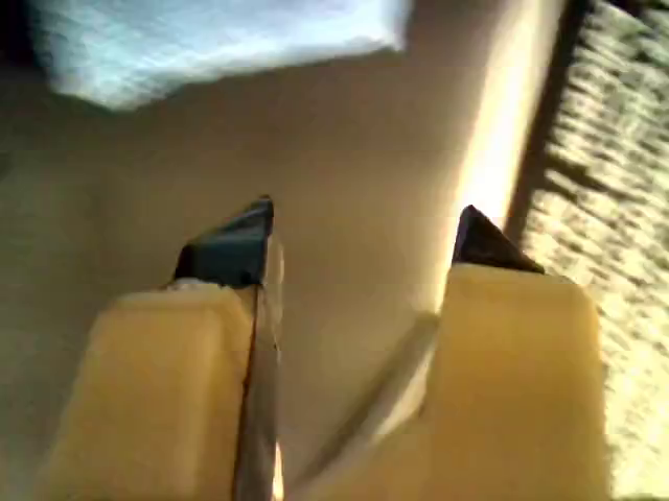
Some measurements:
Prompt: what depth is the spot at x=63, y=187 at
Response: about 0.222 m

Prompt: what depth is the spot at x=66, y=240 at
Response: about 0.230 m

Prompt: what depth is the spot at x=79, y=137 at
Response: about 0.221 m

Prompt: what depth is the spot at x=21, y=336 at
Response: about 0.226 m

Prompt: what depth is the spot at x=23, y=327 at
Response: about 0.226 m

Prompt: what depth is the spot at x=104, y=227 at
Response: about 0.240 m

